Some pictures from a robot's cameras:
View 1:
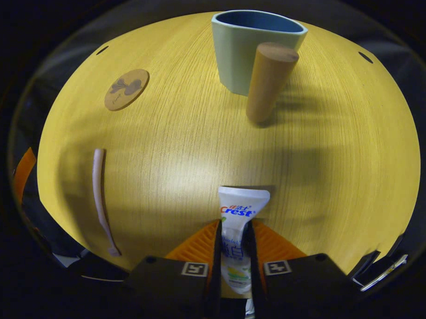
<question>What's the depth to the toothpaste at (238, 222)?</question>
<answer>0.118 m</answer>
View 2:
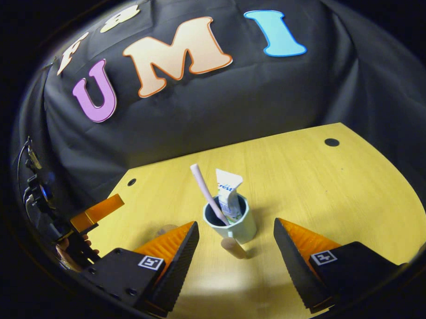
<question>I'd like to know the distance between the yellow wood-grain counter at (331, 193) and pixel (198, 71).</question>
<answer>0.580 m</answer>
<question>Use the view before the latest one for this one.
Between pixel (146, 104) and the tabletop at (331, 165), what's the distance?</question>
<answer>0.246 m</answer>
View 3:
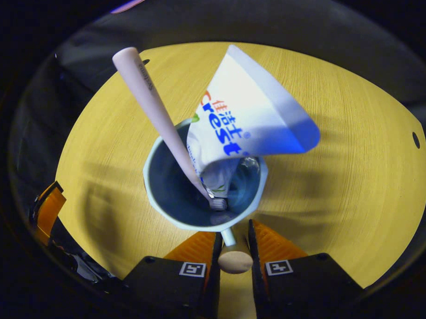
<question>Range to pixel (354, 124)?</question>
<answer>0.157 m</answer>
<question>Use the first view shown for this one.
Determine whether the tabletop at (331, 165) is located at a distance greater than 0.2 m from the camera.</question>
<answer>No</answer>
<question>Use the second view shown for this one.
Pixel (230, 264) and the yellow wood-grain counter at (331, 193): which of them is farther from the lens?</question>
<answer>The yellow wood-grain counter at (331, 193)</answer>
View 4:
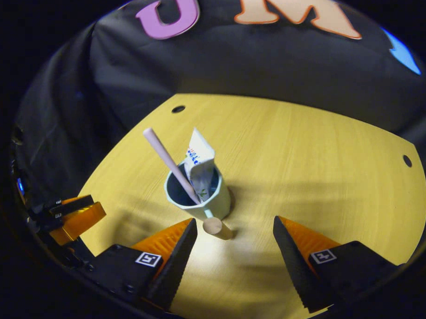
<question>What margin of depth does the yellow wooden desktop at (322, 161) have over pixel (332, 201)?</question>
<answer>0.058 m</answer>
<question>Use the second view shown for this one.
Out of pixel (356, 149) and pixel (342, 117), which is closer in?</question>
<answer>Pixel (356, 149)</answer>
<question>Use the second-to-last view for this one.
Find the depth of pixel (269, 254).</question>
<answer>0.072 m</answer>
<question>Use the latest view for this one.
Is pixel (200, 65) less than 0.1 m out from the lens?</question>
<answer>No</answer>
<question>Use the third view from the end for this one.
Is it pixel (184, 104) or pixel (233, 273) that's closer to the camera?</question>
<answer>Pixel (233, 273)</answer>
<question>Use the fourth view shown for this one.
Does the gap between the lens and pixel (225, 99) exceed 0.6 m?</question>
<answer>No</answer>
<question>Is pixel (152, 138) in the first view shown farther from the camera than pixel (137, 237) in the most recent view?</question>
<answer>No</answer>
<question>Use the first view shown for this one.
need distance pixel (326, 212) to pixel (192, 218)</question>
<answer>0.156 m</answer>
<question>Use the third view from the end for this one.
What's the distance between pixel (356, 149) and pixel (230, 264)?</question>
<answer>0.539 m</answer>
